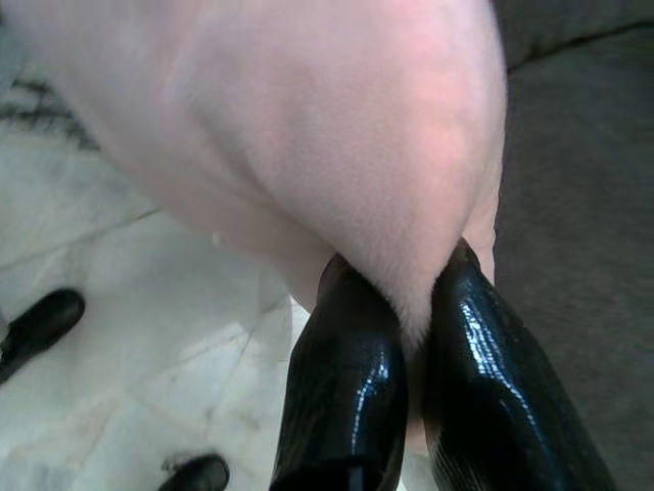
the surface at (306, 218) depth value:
6.6 cm
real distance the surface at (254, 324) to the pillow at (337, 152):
67.7 cm
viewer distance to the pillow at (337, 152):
6.2 cm
